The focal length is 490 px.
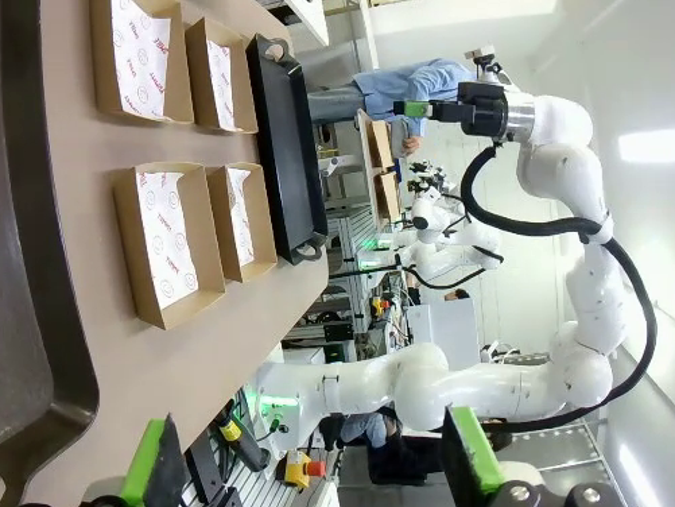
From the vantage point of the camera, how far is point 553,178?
72.9cm

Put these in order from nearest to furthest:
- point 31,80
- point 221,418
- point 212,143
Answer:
point 31,80, point 212,143, point 221,418

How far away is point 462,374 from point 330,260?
1.731m

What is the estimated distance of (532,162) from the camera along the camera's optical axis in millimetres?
760

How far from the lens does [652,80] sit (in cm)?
253.0

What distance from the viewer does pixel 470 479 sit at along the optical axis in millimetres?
102

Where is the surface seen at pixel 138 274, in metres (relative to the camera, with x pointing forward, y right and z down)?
(0.395, -0.171, 0.017)

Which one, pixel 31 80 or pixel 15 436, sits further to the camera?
pixel 31 80

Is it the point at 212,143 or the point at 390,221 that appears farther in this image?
the point at 390,221

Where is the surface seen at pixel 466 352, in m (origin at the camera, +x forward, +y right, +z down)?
(2.702, 0.745, 0.566)

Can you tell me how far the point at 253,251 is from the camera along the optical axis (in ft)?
2.274

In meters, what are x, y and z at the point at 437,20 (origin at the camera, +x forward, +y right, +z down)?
(3.966, 0.897, -2.073)

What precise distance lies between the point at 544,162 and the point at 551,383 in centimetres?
40.6

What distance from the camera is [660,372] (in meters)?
2.739

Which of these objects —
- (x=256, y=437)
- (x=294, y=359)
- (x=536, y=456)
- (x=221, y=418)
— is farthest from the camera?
(x=536, y=456)

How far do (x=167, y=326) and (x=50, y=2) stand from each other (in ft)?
0.985

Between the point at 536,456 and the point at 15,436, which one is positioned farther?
the point at 536,456

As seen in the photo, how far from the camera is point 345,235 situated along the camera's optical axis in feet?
8.845

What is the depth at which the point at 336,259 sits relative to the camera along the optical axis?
102.64 inches

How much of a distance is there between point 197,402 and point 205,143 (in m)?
0.307

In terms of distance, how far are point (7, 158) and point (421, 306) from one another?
2.567 metres

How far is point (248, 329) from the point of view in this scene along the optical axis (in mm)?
639

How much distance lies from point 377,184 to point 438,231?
393 millimetres
